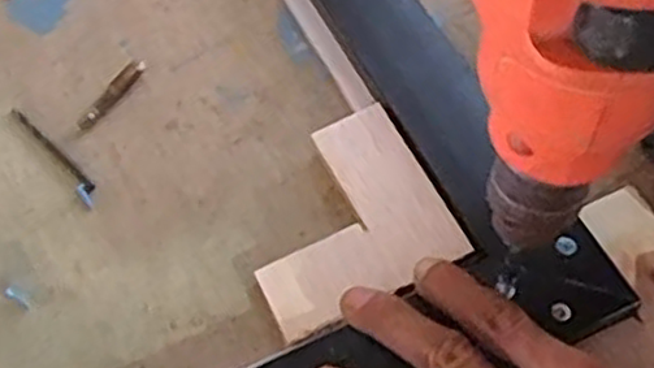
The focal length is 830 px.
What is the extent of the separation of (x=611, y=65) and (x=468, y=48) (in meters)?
0.24

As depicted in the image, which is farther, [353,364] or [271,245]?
[271,245]

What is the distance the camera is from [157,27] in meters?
0.46

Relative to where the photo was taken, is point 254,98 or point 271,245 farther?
point 254,98

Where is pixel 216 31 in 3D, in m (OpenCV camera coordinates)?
(-0.060, -0.083, 0.453)

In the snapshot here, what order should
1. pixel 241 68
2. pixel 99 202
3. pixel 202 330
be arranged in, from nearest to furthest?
pixel 202 330 → pixel 99 202 → pixel 241 68

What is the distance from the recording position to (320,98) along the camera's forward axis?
16.77 inches

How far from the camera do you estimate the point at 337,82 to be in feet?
1.38

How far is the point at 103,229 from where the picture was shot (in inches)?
15.36

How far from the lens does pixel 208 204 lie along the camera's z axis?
394 millimetres

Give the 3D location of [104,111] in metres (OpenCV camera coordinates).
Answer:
(-0.113, -0.037, 0.423)

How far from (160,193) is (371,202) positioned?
10.1 centimetres

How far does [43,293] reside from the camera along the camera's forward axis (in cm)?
37.3

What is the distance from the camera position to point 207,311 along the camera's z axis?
0.37 meters

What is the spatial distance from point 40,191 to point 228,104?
3.97 inches

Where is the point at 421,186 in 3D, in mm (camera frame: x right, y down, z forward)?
(43, 1, 380)

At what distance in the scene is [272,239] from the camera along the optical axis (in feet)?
1.26

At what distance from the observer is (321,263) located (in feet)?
1.20

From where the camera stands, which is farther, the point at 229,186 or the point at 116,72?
the point at 116,72

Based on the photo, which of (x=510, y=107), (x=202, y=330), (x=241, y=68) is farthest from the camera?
(x=241, y=68)

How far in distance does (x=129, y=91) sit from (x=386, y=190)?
14.6 centimetres

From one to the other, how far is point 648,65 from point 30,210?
0.967ft

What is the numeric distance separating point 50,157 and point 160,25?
0.10m
